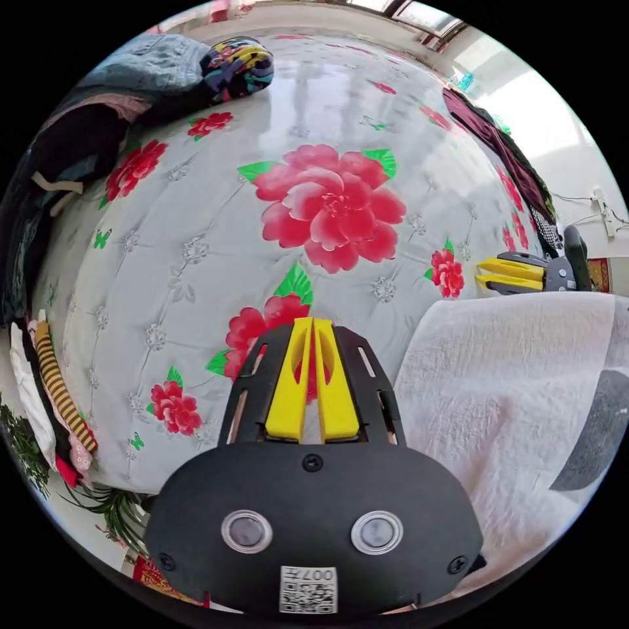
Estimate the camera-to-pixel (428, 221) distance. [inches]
9.1
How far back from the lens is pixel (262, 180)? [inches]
8.0
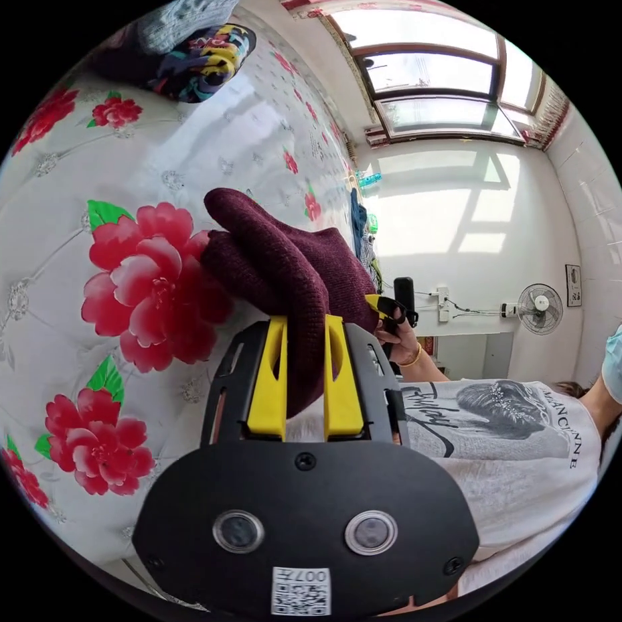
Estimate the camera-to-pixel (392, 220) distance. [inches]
69.5
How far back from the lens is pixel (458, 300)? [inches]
60.5
